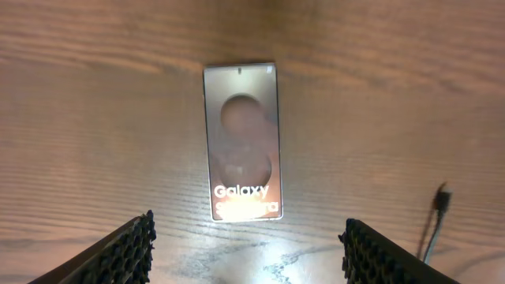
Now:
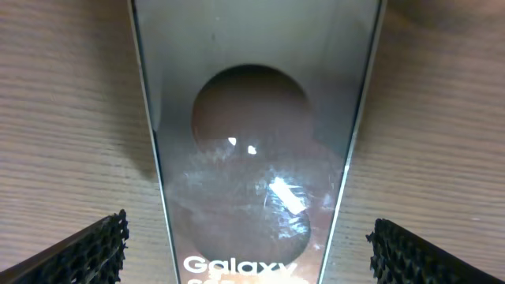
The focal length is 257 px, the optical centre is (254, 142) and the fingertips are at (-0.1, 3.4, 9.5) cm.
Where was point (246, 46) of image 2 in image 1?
[238, 89]
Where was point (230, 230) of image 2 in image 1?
[236, 169]
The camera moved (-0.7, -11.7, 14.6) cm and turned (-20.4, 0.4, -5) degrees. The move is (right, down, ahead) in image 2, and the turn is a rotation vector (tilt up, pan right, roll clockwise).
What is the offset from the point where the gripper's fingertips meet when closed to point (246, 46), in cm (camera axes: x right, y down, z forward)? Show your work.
Same point in image 1: (238, 89)
Lens distortion: small
With the camera's turn undone = (238, 89) rotated by (20.4, -0.4, 5) degrees = (243, -20)
Shift in y = -20 - 46 = -66 px
Pixels from centre = -20 - 142 = -162 px
Depth = (focal length * move down - pixels from centre * move ahead) / shift = (257 * (-11.7) - (-162) * 14.6) / (-66) = (-3006.9 - (-2365.2)) / (-66) = -641.7 / (-66) = 9.7 cm
Right of the camera = (x - centre x) * depth / focal length = (246 - 254) * 9.7 / 257 = -0.3 cm
Down from the camera = (y - centre y) * depth / focal length = (46 - 142) * 9.7 / 257 = -3.6 cm
From the fingertips = (right, down, depth) - fingertips = (-0.3, -3.6, 9.7) - (-0.1, 3.4, 9.5) = (-0.2, -7.0, 0.2) cm
If I closed now, would that point be between the fingertips? no
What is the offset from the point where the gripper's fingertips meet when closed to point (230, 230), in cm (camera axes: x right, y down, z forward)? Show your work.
Same point in image 1: (236, 169)
Lens distortion: small
With the camera's turn undone = (236, 169) rotated by (20.4, -0.4, 5) degrees = (235, 74)
Shift in y = 74 - 230 = -156 px
Pixels from centre = 74 - 142 = -68 px
Depth = (focal length * move down - pixels from centre * move ahead) / shift = (257 * (-11.7) - (-68) * 14.6) / (-156) = (-3006.9 - (-992.8)) / (-156) = -2014.1 / (-156) = 12.9 cm
Right of the camera = (x - centre x) * depth / focal length = (230 - 254) * 12.9 / 257 = -1.2 cm
Down from the camera = (y - centre y) * depth / focal length = (230 - 142) * 12.9 / 257 = 4.4 cm
From the fingertips = (right, down, depth) - fingertips = (-1.2, 4.4, 12.9) - (-0.1, 3.4, 9.5) = (-1.1, 1.0, 3.4) cm
If I closed now, would that point be between the fingertips? no
